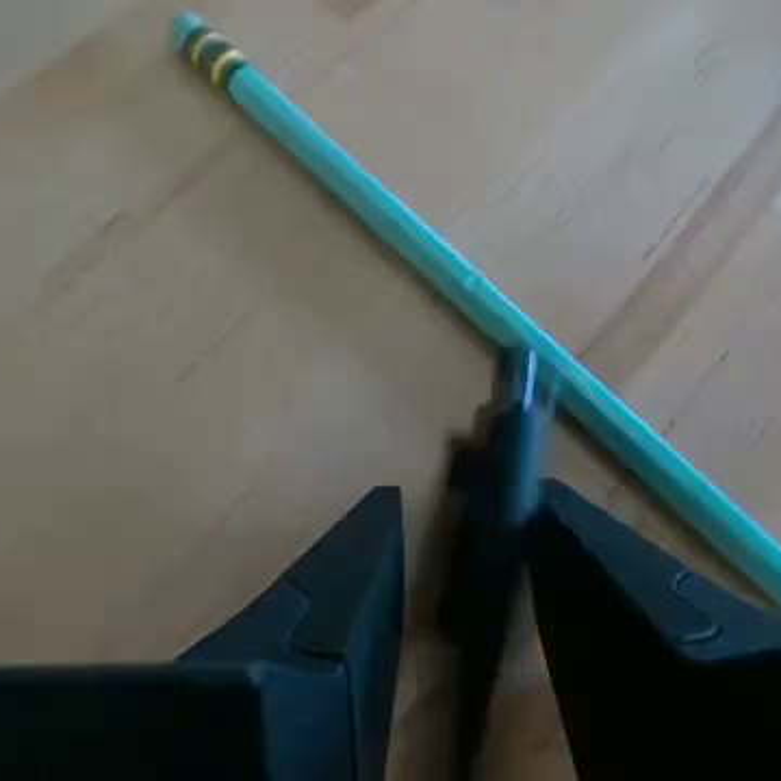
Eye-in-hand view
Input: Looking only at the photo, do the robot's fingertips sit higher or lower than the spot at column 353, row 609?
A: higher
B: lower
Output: A
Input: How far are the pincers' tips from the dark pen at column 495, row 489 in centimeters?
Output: 0.8 cm.
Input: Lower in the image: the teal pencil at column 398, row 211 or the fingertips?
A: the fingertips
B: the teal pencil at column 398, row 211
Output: A
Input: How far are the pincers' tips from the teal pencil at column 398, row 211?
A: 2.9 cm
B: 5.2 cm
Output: B
